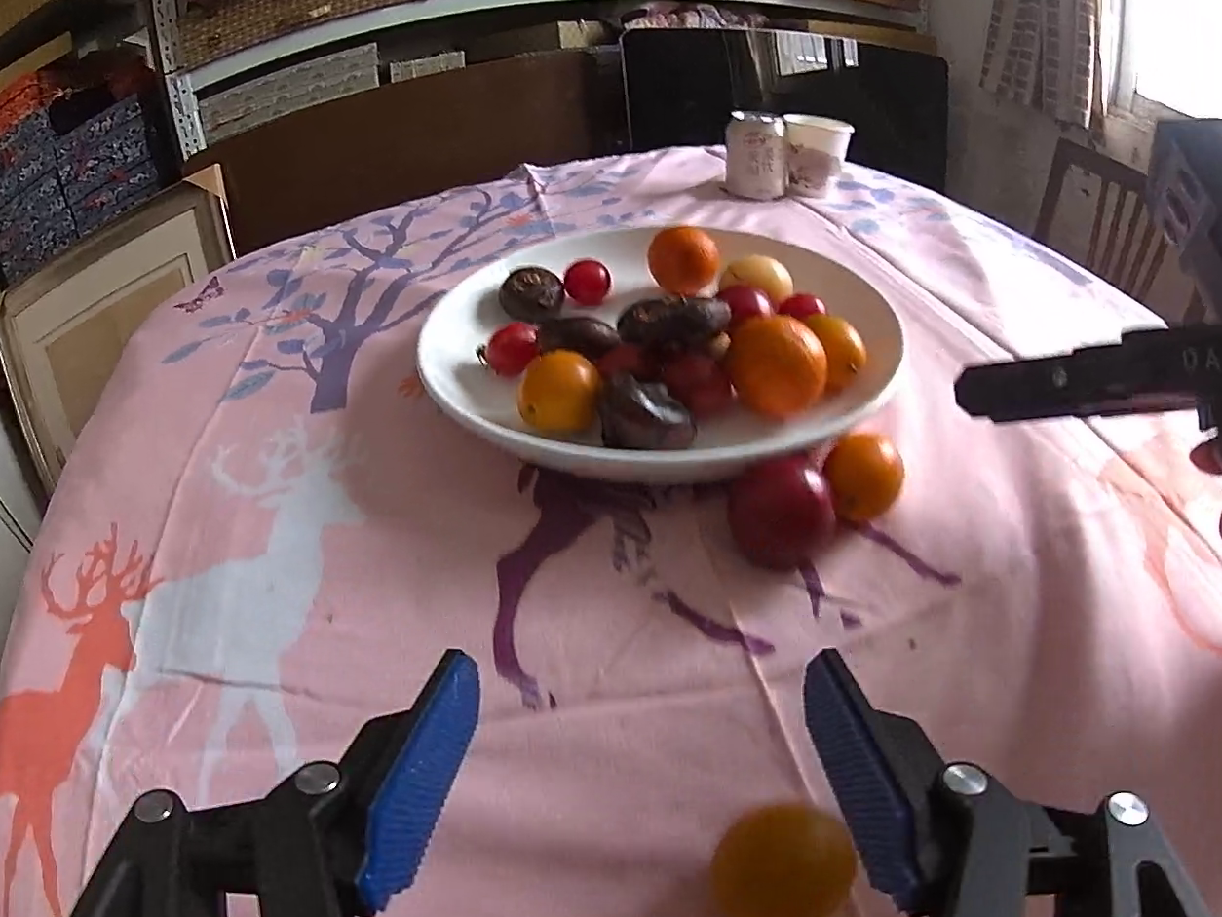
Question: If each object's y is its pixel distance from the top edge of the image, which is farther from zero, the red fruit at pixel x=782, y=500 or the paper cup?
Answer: the red fruit

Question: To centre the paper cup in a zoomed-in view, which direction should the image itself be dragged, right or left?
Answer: left

